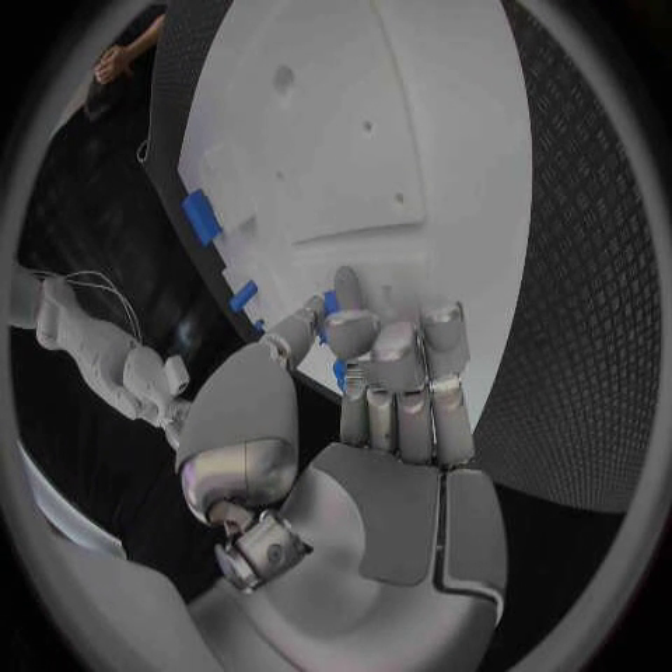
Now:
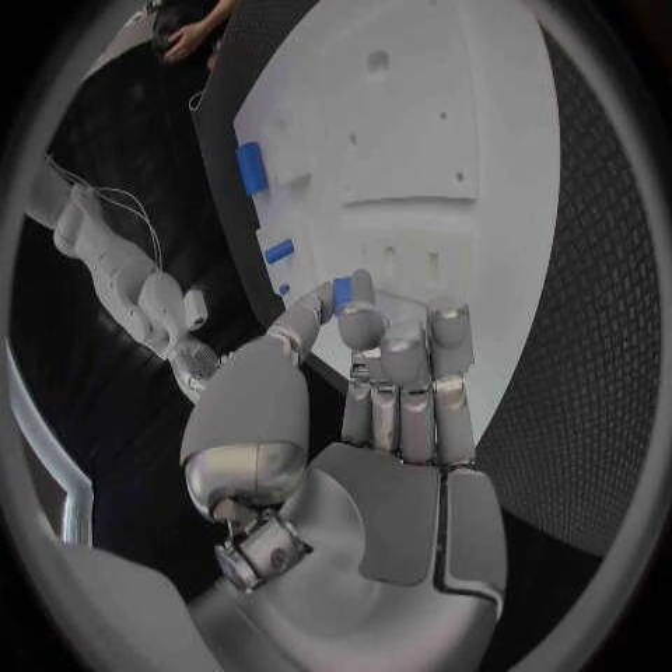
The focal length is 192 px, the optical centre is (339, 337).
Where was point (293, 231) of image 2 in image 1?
[253, 272]
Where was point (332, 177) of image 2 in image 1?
[274, 215]
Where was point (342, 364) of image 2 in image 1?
[332, 380]
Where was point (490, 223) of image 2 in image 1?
[447, 239]
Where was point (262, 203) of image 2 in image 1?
[221, 245]
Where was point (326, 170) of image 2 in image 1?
[267, 209]
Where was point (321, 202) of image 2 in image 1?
[270, 241]
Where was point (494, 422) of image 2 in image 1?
[483, 422]
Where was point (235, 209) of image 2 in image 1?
[201, 250]
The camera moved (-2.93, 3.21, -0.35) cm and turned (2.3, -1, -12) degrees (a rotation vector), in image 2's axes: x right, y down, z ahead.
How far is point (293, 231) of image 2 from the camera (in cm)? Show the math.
Same point in image 1: (253, 272)
Lens distortion: too large to triangulate
Depth by eye ≈ 22.3 cm
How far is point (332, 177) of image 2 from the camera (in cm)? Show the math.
Same point in image 1: (274, 215)
Lens distortion: too large to triangulate
Depth by eye ≈ 15.5 cm
